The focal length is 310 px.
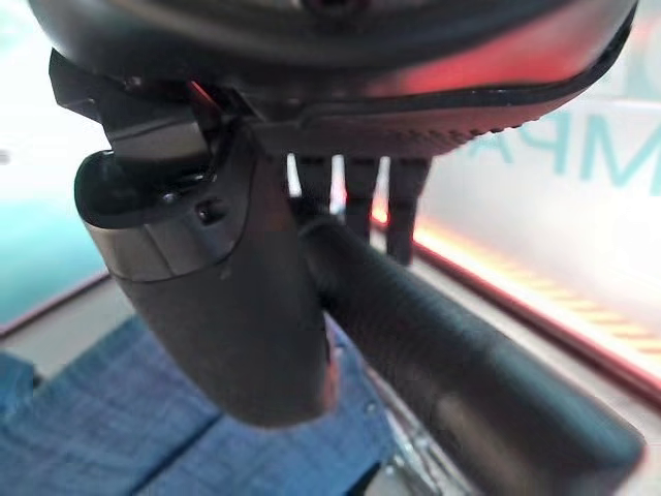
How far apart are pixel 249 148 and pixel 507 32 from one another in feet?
0.15

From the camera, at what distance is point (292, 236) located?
7.1 cm

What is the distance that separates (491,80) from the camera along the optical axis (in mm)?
53

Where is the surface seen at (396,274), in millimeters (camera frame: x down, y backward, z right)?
(4, -74, 16)

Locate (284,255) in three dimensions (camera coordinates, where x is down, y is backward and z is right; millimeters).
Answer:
(0, -68, -10)

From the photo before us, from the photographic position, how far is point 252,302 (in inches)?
2.52

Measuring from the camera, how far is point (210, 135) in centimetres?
5.9

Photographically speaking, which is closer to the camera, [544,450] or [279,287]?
[544,450]

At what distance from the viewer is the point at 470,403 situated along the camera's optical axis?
0.179 ft

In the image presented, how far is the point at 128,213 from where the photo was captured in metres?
0.05

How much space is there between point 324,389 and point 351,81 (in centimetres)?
7.3

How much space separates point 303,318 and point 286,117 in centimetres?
4.4

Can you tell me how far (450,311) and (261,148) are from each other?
0.173 ft

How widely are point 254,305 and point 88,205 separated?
3.5 centimetres

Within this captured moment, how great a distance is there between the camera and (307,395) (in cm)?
8.0

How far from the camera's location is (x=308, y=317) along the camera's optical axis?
75 mm

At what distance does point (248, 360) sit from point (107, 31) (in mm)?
62

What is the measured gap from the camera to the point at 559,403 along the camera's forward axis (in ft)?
0.16

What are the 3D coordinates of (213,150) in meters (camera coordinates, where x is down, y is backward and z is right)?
(-0.020, -0.058, -0.021)
